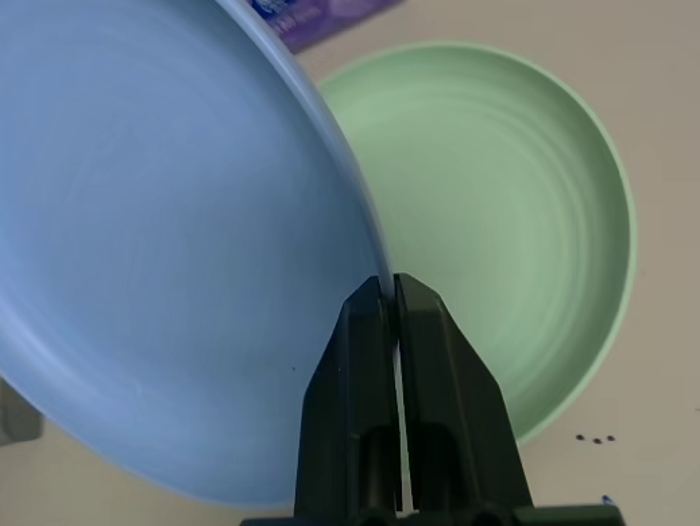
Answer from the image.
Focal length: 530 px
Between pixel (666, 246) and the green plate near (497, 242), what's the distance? 6.7 cm
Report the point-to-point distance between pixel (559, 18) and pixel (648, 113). 6.5 cm
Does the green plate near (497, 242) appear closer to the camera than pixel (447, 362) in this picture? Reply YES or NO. NO
